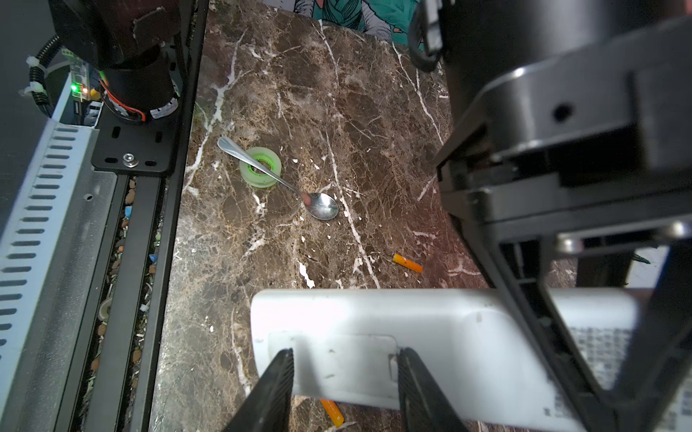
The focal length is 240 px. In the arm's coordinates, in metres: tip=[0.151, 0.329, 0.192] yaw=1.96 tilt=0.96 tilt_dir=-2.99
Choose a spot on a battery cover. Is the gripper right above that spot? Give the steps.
Battery cover: pixel (337, 363)
Spot straight below the gripper: (332, 361)
Offset right in the image ≈ 0.003 m
Offset up in the image ≈ -0.001 m
Image right, in the arm's axes = (cos(yaw), sin(yaw)) = (cos(1.96), sin(1.96)) = (-0.379, 0.925)
Image up, in the arm's axes = (-sin(yaw), cos(yaw)) = (-0.925, -0.379)
Move = offset right · image right + offset up · image up = 0.003 · (-0.379, 0.925) + (-0.001) · (-0.925, -0.379) = (0.000, 0.003) m
New position = tip + move = (0.151, 0.329) + (0.000, 0.003) = (0.151, 0.332) m
Length of the move = √(0.000² + 0.003²) = 0.003 m
Lined up (within 0.02 m)? 0.003 < 0.02, so yes
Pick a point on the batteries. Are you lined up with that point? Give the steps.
Batteries: pixel (408, 263)
Spot straight below the gripper: (332, 361)
Offset right in the image ≈ 0.152 m
Offset up in the image ≈ 0.102 m
Image right, in the arm's axes = (cos(yaw), sin(yaw)) = (cos(1.96), sin(1.96)) = (-0.379, 0.925)
Image up, in the arm's axes = (-sin(yaw), cos(yaw)) = (-0.925, -0.379)
Move = offset right · image right + offset up · image up = 0.152 · (-0.379, 0.925) + 0.102 · (-0.925, -0.379) = (-0.152, 0.102) m
New position = tip + move = (0.151, 0.329) + (-0.152, 0.102) = (-0.001, 0.431) m
Length of the move = √((-0.152)² + 0.102²) = 0.183 m
Lined up (within 0.02 m)? 0.183 ≥ 0.02, so no
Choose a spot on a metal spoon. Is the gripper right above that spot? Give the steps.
Metal spoon: pixel (322, 205)
Spot straight below the gripper: (332, 361)
Offset right in the image ≈ 0.028 m (measured in the arm's xy plane; from this camera angle, the point appears left of the landing spot)
Offset up in the image ≈ 0.157 m
Image right, in the arm's axes = (cos(yaw), sin(yaw)) = (cos(1.96), sin(1.96)) = (-0.379, 0.925)
Image up, in the arm's axes = (-sin(yaw), cos(yaw)) = (-0.925, -0.379)
Move = offset right · image right + offset up · image up = 0.028 · (-0.379, 0.925) + 0.157 · (-0.925, -0.379) = (-0.156, -0.034) m
New position = tip + move = (0.151, 0.329) + (-0.156, -0.034) = (-0.005, 0.295) m
Length of the move = √((-0.156)² + (-0.034)²) = 0.160 m
Lined up (within 0.02 m)? 0.160 ≥ 0.02, so no
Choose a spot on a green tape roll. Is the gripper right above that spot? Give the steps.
Green tape roll: pixel (267, 156)
Spot straight below the gripper: (332, 361)
Offset right in the image ≈ -0.046 m
Offset up in the image ≈ 0.218 m
Image right, in the arm's axes = (cos(yaw), sin(yaw)) = (cos(1.96), sin(1.96)) = (-0.379, 0.925)
Image up, in the arm's axes = (-sin(yaw), cos(yaw)) = (-0.925, -0.379)
Move = offset right · image right + offset up · image up = -0.046 · (-0.379, 0.925) + 0.218 · (-0.925, -0.379) = (-0.184, -0.125) m
New position = tip + move = (0.151, 0.329) + (-0.184, -0.125) = (-0.033, 0.204) m
Length of the move = √((-0.184)² + (-0.125)²) = 0.222 m
Lined up (within 0.02 m)? 0.222 ≥ 0.02, so no
